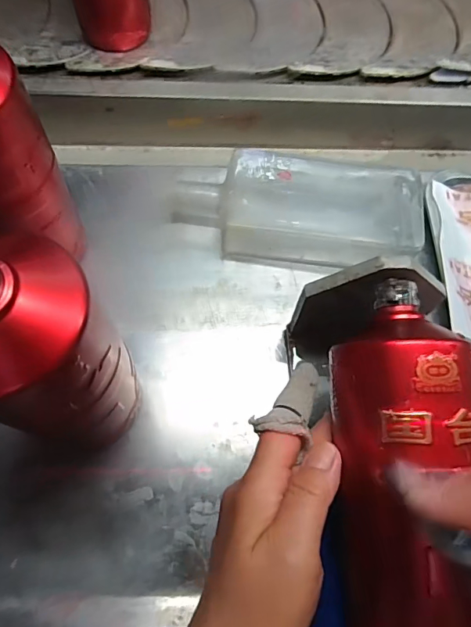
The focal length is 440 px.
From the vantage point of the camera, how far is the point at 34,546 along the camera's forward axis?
1.050 feet

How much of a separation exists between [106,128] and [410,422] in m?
0.41

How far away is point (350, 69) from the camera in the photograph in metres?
0.47

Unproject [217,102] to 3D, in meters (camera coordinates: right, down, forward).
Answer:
(-0.019, -0.216, 0.452)

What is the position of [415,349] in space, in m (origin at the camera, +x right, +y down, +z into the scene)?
(0.096, 0.019, 0.236)

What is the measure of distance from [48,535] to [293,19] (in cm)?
57.0

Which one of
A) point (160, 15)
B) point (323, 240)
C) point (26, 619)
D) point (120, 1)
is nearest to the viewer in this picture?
point (26, 619)

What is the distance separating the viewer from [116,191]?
439mm

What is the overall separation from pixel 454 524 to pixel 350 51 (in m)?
0.49

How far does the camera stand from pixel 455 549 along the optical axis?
0.536 ft

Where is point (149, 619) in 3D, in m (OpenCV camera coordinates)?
(-0.059, 0.210, 0.304)

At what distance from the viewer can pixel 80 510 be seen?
0.33 m

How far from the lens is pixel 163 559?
319 millimetres

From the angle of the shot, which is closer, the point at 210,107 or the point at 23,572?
the point at 23,572

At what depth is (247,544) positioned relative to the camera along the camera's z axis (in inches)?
7.84

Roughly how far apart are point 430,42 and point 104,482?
0.57 m

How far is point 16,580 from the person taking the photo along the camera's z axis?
0.31m

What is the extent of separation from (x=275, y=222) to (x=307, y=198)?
38 mm

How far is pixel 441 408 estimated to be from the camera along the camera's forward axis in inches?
8.99

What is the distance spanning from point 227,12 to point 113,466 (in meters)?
0.50

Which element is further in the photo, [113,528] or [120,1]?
[120,1]

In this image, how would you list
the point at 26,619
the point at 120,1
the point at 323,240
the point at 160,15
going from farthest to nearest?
the point at 160,15, the point at 120,1, the point at 323,240, the point at 26,619

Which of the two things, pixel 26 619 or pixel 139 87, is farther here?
pixel 139 87
